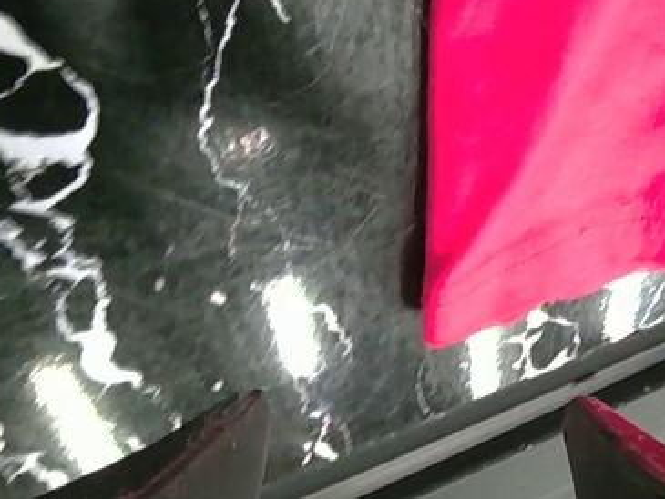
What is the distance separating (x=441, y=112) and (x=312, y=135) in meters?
0.030

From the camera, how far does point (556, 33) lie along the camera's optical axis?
0.162 meters

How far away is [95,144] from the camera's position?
0.490ft

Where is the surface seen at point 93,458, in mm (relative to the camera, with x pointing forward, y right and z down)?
(195, -64, 56)

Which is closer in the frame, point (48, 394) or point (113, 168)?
point (113, 168)

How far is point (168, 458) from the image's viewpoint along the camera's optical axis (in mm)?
105

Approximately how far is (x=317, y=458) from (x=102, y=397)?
0.077 metres

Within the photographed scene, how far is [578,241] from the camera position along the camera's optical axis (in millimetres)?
205

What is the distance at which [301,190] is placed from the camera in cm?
17.3

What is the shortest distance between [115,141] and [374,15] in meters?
0.059

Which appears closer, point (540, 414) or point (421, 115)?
point (421, 115)

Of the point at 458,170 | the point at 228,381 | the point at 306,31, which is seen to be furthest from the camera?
the point at 228,381

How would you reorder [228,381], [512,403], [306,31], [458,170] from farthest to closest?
[512,403]
[228,381]
[458,170]
[306,31]

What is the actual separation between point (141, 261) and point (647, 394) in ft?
0.750

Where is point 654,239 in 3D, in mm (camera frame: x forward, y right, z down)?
(208, 99, -3)

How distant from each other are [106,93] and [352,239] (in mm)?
69

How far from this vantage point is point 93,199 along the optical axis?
0.156 meters

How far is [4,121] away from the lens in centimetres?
14.1

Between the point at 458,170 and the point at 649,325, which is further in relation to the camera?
the point at 649,325

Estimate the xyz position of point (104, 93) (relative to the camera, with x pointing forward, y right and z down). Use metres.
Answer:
(0.145, -0.043, -0.029)

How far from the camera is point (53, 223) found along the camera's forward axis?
15.5 centimetres

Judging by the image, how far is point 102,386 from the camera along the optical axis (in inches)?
7.20

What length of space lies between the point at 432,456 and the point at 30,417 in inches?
5.54
